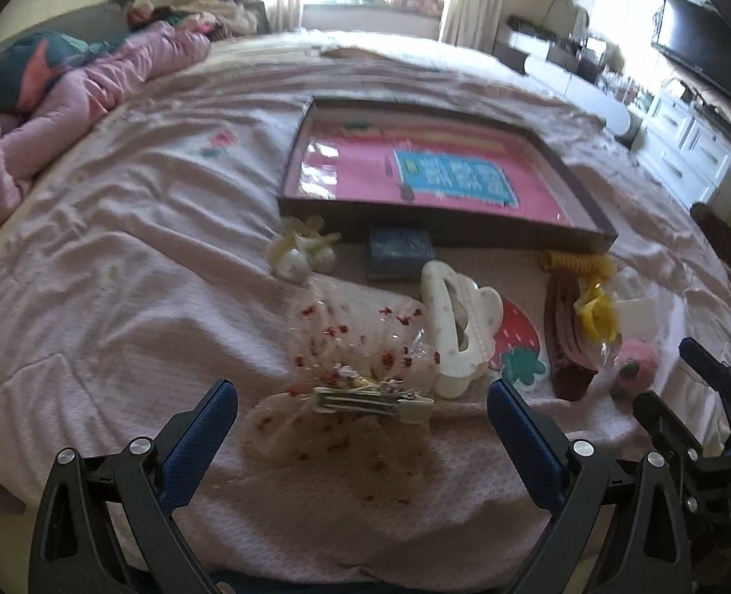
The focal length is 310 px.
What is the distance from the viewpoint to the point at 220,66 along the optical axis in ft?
2.118

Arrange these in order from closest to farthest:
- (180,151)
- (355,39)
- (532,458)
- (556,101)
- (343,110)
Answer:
(532,458) → (180,151) → (343,110) → (556,101) → (355,39)

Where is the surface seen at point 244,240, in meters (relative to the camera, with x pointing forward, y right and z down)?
(0.202, -0.085, -0.040)

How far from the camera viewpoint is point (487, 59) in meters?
1.066

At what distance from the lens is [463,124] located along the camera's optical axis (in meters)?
0.343

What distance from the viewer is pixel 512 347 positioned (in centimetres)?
17.2

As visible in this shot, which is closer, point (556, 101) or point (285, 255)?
point (285, 255)

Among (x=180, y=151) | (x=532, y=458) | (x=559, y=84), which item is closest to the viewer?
(x=532, y=458)

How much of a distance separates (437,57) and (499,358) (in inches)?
44.10

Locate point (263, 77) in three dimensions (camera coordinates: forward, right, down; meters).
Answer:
(0.462, -0.197, -0.431)

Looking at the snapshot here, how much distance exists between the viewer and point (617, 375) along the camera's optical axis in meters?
0.162

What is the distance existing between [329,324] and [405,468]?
0.071 metres

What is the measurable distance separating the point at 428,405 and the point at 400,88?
1.759 feet

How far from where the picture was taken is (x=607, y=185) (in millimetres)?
313

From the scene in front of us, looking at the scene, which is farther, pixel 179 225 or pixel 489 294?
pixel 179 225

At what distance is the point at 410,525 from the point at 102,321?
220 millimetres

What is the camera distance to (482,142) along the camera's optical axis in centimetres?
34.9

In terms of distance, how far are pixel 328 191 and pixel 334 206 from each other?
0.218 feet

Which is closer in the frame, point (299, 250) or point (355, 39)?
point (299, 250)

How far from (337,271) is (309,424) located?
107 mm

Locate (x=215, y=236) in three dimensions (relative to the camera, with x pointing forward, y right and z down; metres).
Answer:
(0.200, -0.109, -0.044)

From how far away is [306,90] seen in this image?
427 mm

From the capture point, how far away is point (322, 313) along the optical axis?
0.436 feet
